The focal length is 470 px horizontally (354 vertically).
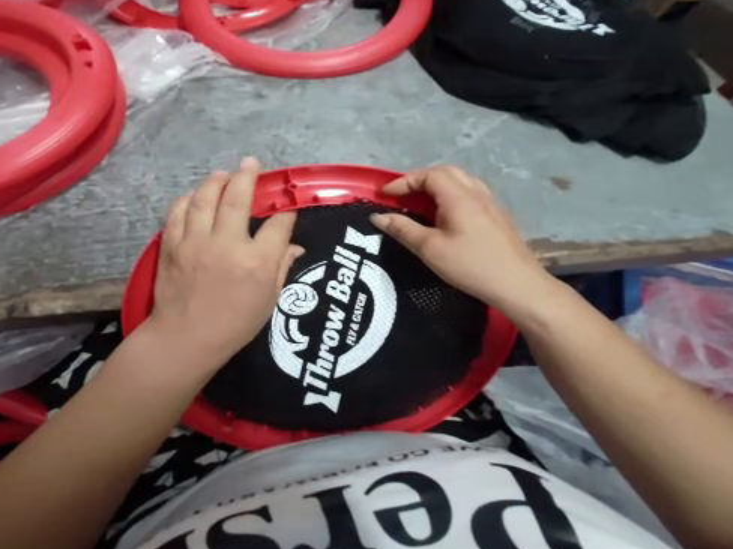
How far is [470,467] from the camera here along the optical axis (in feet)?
0.86

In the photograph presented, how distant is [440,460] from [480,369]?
0.17 m

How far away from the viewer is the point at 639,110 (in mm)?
472

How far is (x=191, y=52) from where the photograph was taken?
41.6 cm

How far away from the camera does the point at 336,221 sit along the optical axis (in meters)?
0.35

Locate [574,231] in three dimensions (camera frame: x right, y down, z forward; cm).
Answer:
(17.4, -5.3, 44.4)

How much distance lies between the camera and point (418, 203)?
1.200 feet

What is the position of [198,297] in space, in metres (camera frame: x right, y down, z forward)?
(-0.101, 0.019, 0.283)

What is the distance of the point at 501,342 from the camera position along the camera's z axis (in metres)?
0.42

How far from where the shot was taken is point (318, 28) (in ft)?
1.59

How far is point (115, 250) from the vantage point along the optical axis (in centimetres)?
36.0

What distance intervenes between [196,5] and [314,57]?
162mm

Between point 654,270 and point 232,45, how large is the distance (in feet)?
2.47

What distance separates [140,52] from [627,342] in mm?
522

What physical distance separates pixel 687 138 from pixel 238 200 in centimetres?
45.4

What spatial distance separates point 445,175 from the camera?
12.72 inches

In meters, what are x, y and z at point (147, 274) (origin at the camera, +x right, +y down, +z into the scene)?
(-0.154, 0.002, 0.321)
